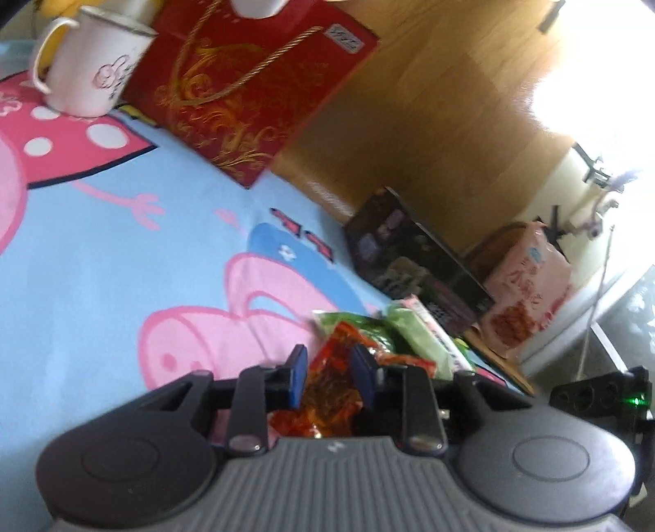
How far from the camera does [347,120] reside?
0.379 m

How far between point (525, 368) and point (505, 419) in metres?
0.870

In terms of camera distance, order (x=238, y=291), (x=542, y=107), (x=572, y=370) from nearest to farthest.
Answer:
1. (x=238, y=291)
2. (x=542, y=107)
3. (x=572, y=370)

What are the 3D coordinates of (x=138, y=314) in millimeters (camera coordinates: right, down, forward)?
(-92, 15, 120)

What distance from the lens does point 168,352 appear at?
0.120m

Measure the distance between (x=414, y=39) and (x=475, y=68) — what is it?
100 mm

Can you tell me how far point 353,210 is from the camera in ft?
1.490

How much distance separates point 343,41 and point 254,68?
0.086m

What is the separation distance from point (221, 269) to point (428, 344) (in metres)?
0.174

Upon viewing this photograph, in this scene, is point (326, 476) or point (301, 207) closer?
point (326, 476)

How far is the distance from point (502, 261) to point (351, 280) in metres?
0.367

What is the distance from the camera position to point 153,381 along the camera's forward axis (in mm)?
106

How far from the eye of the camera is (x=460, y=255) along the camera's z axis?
1.807ft

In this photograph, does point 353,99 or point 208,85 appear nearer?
point 208,85

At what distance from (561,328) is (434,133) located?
0.669 metres

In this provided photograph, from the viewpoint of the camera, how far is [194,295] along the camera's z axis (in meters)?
0.154

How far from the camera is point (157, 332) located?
12.3cm

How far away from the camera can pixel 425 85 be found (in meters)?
0.348

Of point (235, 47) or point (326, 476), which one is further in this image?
point (235, 47)

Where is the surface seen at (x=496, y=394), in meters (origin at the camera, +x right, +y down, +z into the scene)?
(0.050, 0.035, 0.081)

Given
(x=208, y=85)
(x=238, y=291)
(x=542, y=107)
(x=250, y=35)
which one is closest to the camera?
(x=238, y=291)

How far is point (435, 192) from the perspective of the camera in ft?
1.486

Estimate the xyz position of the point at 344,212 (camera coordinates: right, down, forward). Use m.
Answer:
(0.014, -0.102, 0.447)
